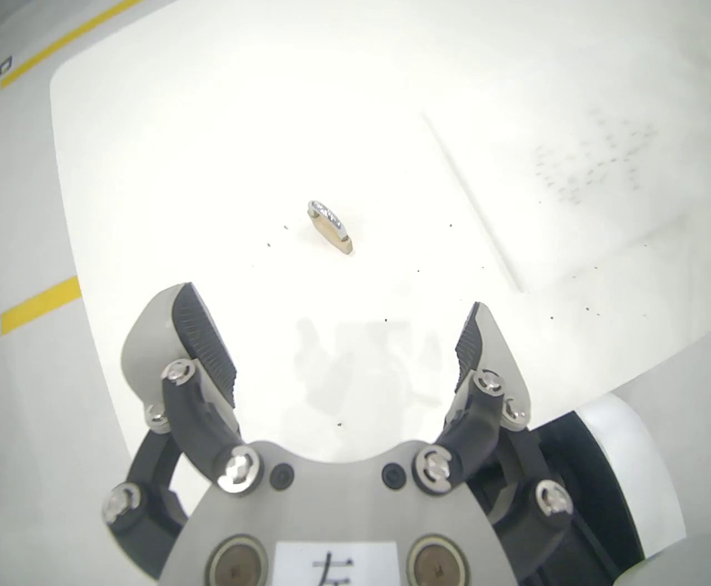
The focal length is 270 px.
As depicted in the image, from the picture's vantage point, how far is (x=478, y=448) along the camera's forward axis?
0.069 meters

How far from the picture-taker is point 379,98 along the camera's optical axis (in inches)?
10.21

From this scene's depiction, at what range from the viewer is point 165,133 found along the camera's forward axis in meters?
0.272

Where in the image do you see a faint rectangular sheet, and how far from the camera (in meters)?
[556, 183], 0.238 meters

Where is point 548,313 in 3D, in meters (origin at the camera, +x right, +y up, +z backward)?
(0.183, -0.018, -0.232)

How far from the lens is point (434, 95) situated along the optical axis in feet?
0.839

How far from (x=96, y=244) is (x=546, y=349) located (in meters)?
0.456

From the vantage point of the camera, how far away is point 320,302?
247 millimetres

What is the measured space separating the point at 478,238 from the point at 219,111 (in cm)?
29.2

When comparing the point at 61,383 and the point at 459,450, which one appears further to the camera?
the point at 61,383

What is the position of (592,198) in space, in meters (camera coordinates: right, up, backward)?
(0.232, 0.089, -0.235)

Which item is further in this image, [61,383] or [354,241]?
[61,383]

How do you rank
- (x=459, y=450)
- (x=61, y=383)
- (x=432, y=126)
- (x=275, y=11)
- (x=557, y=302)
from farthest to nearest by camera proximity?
(x=61, y=383) → (x=275, y=11) → (x=432, y=126) → (x=557, y=302) → (x=459, y=450)

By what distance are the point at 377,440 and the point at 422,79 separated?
351 mm

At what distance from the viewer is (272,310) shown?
249 millimetres

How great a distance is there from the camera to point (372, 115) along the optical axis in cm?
25.8

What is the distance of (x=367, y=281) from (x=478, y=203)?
0.126 meters

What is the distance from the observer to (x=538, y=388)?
0.749 ft
